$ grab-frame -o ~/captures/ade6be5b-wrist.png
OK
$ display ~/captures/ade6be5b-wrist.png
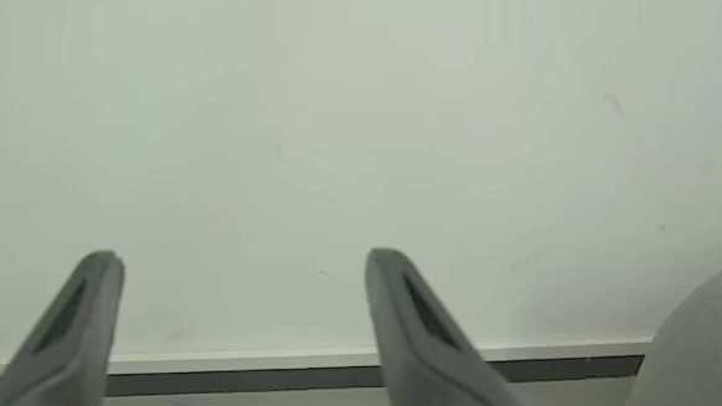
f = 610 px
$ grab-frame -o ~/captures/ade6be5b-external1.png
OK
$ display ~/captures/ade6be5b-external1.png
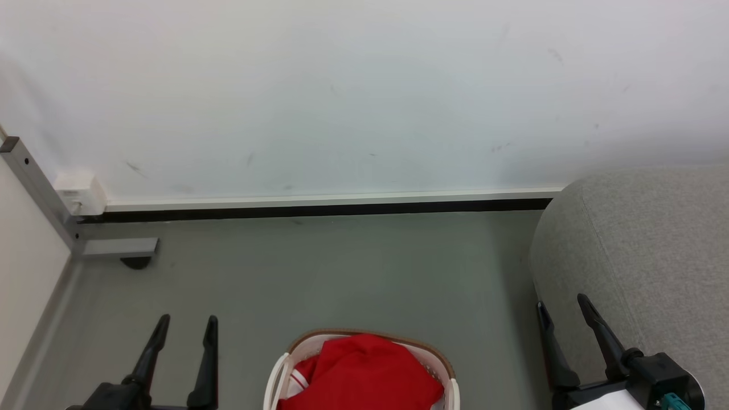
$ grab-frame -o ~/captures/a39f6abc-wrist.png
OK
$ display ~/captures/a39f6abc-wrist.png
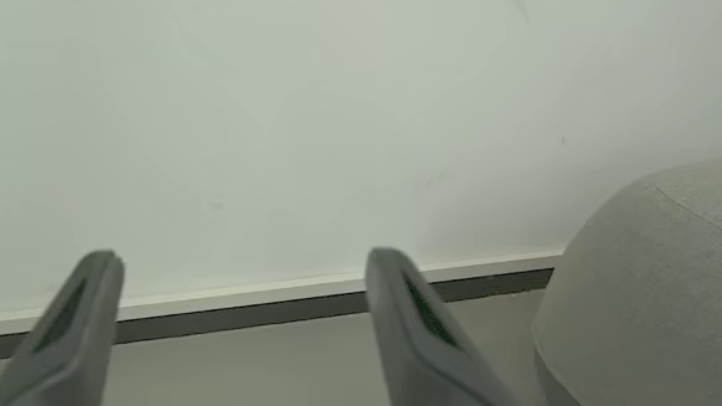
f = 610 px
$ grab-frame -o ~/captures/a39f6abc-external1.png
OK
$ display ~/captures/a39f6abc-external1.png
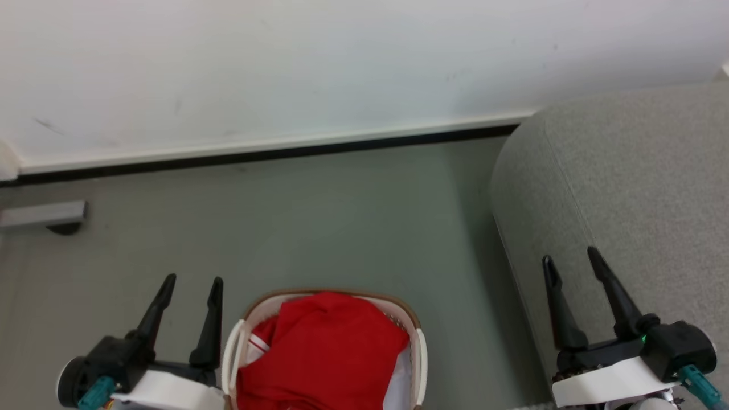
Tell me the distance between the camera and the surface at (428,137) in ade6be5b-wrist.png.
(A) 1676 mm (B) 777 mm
(B) 777 mm
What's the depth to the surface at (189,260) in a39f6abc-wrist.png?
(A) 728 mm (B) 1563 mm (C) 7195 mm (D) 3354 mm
(A) 728 mm
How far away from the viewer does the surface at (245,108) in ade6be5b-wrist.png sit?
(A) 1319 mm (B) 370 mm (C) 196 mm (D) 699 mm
(D) 699 mm
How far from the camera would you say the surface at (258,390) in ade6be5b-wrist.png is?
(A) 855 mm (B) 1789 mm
(A) 855 mm
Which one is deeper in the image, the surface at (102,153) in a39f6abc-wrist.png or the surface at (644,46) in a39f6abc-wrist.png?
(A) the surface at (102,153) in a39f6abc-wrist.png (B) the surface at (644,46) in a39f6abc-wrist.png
(B) the surface at (644,46) in a39f6abc-wrist.png
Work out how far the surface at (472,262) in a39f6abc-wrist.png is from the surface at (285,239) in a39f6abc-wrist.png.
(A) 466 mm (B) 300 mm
(B) 300 mm
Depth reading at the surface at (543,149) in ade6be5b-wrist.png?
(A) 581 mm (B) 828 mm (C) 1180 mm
(B) 828 mm
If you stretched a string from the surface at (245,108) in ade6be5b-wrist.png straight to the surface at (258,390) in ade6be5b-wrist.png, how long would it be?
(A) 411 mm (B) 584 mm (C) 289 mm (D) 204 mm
(A) 411 mm
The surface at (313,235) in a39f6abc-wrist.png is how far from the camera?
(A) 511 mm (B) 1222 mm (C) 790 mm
(C) 790 mm
